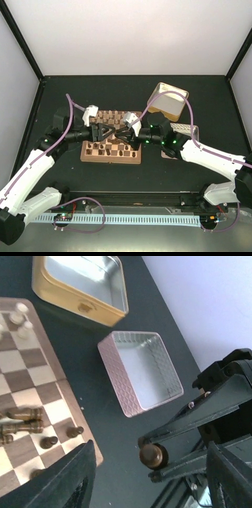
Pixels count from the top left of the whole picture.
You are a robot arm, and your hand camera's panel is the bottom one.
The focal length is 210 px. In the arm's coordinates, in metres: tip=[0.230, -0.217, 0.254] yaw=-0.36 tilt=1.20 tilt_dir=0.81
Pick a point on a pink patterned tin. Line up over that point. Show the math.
Pink patterned tin: pixel (139, 371)
Spot straight below the gripper: (4, 490)
Error right in the picture ~ 0.198 m
Error up in the picture ~ 0.280 m
Picture right, in the arm's axes = (cos(yaw), sin(yaw)) = (cos(-0.36), sin(-0.36)) = (0.936, -0.352)
Picture up, in the arm's axes = (-sin(yaw), cos(yaw)) = (0.352, 0.936)
Move = error right * picture right + error up * picture up = 0.198 * (0.936, -0.352) + 0.280 * (0.352, 0.936) = (0.284, 0.192) m
Goal = tip + move = (0.230, -0.217) + (0.284, 0.192) = (0.514, -0.025) m
Distance to move = sqrt(0.284**2 + 0.192**2) = 0.343 m
Already lined up (within 0.02 m)? 0.343 >= 0.02, so no
